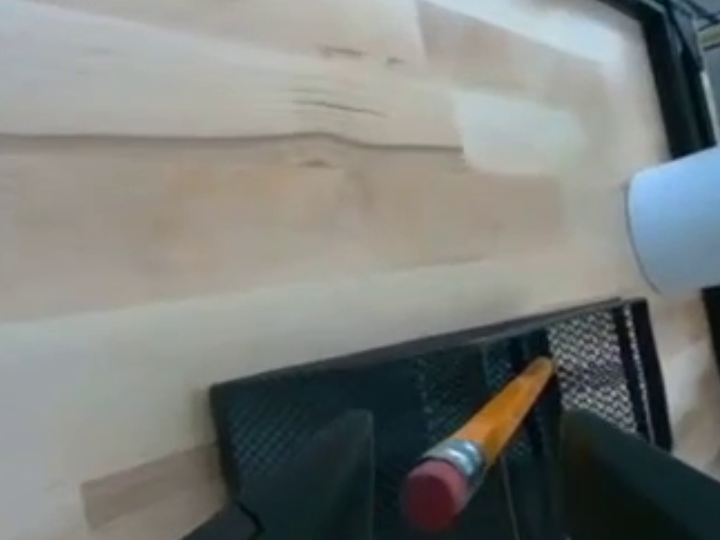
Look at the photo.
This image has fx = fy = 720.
Could you figure out which of the spot at pixel (x=94, y=186) and the spot at pixel (x=451, y=304) is farther away? Answer in JSON.
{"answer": "spot at pixel (x=451, y=304)"}
Could you figure out which of the spot at pixel (x=433, y=331) and the spot at pixel (x=212, y=126) is farther away? Answer in JSON.
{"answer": "spot at pixel (x=433, y=331)"}
Could you figure out which of the spot at pixel (x=10, y=275) and the spot at pixel (x=123, y=7) is farther away? Answer in JSON.
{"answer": "spot at pixel (x=123, y=7)"}
What distance is there between the spot at pixel (x=94, y=186) and the spot at pixel (x=10, y=275)? Measure in inches. Answer in JSON.
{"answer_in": 1.5}
Camera distance of the spot at pixel (x=286, y=322)? Measure in inches. Answer in JSON.
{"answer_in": 10.1}
Distance of the spot at pixel (x=433, y=331) relative to the spot at pixel (x=123, y=7)? Measure in inches. Answer in JSON.
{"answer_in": 6.7}
